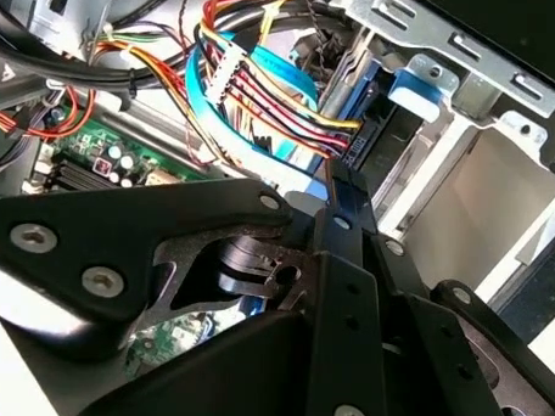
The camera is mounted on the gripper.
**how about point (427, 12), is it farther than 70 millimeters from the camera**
Yep.

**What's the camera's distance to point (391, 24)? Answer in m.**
0.138 meters.

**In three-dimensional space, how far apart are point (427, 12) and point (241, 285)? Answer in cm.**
9.2 centimeters.

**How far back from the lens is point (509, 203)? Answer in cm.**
21.7 centimeters.

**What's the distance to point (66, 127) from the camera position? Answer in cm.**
31.3 centimeters.

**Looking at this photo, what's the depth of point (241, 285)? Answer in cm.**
11.4 centimeters.

